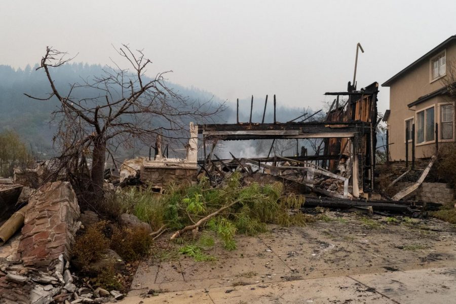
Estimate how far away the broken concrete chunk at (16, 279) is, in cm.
375.0
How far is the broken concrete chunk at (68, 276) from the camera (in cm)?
433.6
